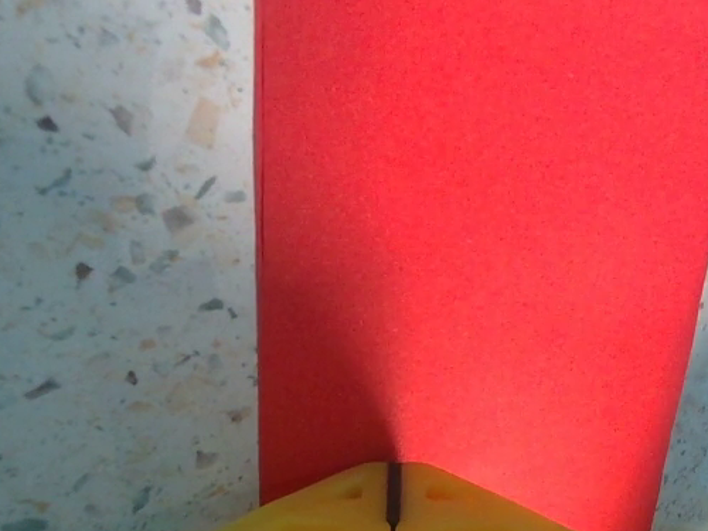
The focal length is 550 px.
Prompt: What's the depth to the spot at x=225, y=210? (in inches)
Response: 2.7 inches

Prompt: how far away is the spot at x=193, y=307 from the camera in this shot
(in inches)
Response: 2.7 inches

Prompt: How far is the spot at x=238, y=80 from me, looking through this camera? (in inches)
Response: 2.6 inches

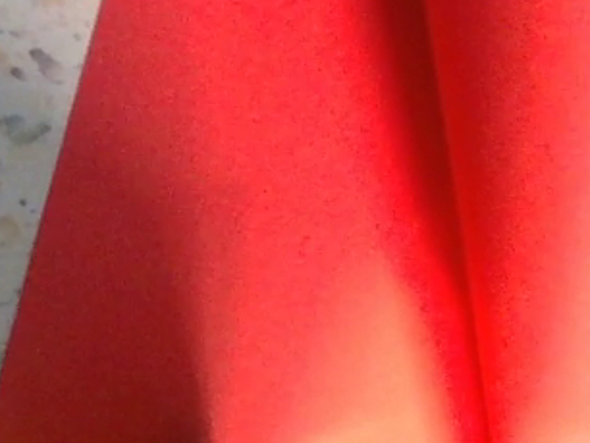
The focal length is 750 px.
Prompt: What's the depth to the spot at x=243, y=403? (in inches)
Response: 3.6 inches

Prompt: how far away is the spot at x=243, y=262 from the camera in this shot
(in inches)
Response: 3.3 inches

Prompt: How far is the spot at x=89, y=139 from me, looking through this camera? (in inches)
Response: 2.7 inches

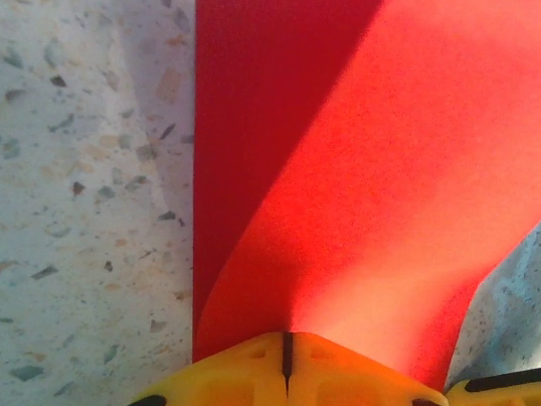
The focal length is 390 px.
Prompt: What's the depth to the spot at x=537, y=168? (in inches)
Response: 4.8 inches

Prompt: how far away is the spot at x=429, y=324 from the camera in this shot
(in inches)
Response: 4.8 inches

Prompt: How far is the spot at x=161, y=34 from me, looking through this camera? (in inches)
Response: 2.4 inches

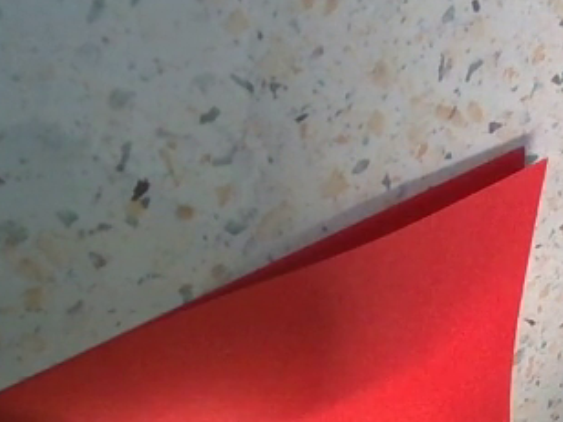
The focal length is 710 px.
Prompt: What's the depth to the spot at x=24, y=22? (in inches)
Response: 2.5 inches

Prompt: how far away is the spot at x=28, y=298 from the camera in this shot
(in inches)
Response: 2.8 inches

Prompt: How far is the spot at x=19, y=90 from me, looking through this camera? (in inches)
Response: 2.5 inches

